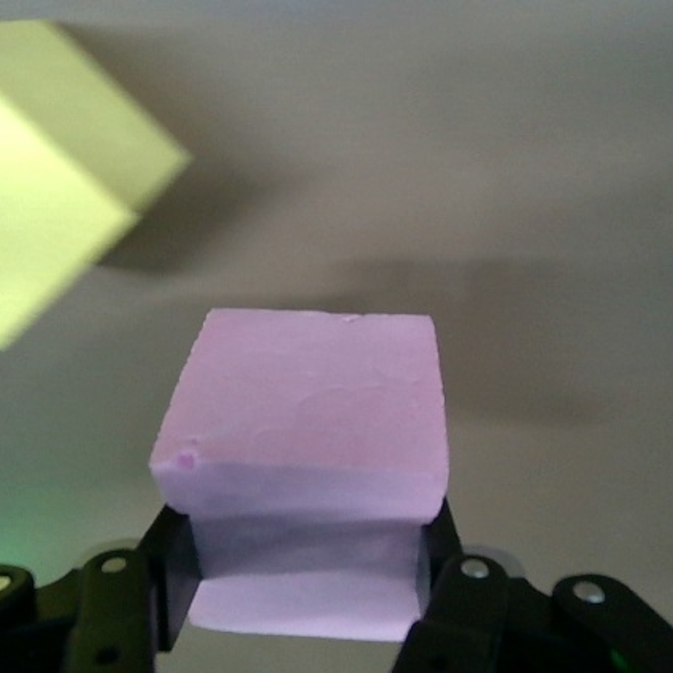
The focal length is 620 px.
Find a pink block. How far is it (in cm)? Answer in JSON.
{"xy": [300, 449], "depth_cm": 12.8}
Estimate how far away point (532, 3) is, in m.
0.188
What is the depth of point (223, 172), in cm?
21.2
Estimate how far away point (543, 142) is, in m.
0.207
